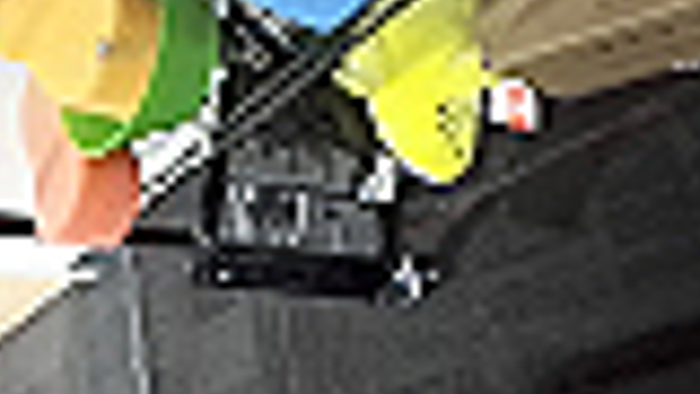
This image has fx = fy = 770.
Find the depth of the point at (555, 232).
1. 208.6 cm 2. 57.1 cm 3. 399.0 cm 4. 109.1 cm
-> 4. 109.1 cm
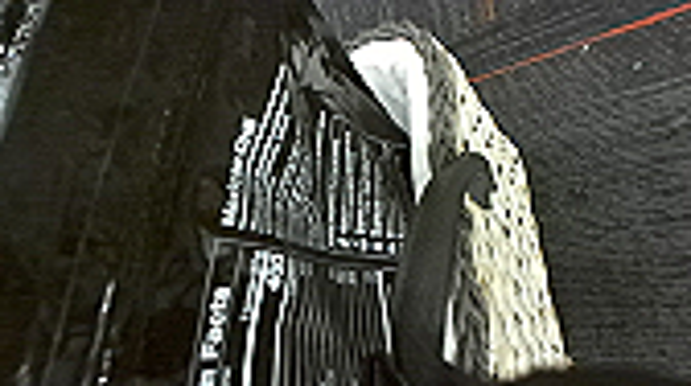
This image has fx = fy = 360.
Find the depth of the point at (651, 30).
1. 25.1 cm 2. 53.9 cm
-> 1. 25.1 cm
